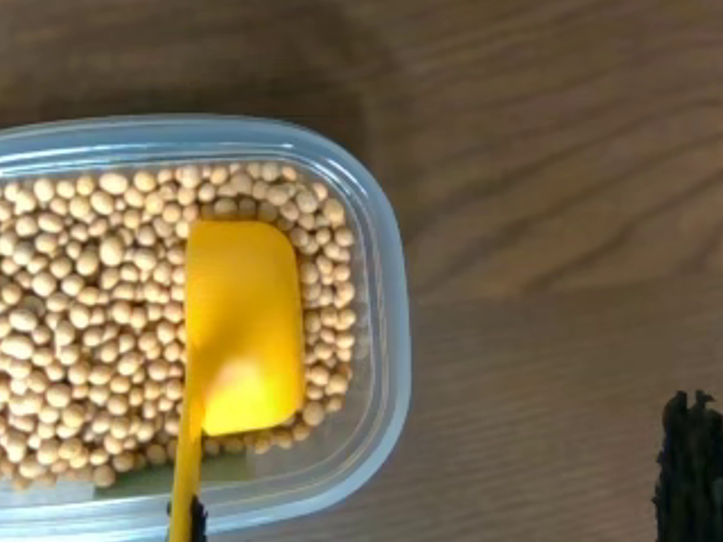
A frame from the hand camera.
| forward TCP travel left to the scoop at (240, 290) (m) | 0.113 |
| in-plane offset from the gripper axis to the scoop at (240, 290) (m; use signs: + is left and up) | +0.008, -0.031 |
